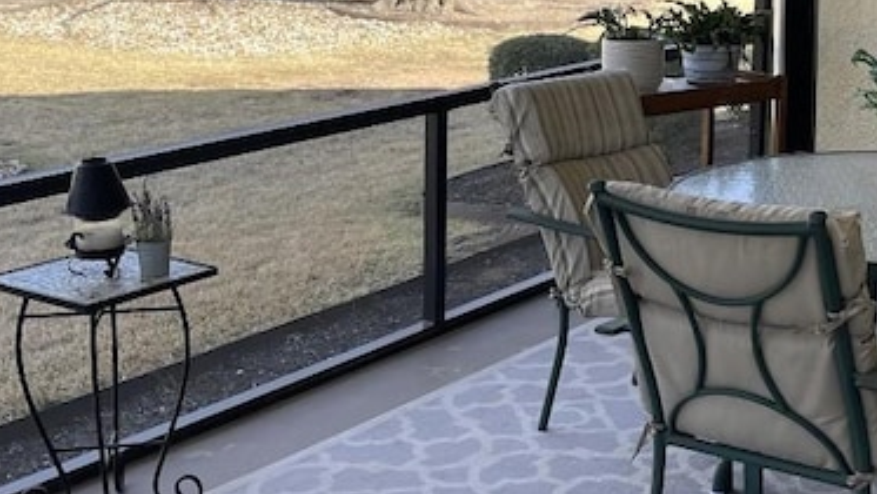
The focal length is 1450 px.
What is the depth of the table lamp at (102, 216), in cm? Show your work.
Opposite edges: (102, 156), (92, 261)
Physical size ≈ 22.0 cm
Size in pixels = √((102 − 92)² + (261 − 156)²) = 105 px
Distance from the camera = focal length × physical size ÷ size in pixels = 1450 × 22.0 ÷ 105 = 303.8 cm
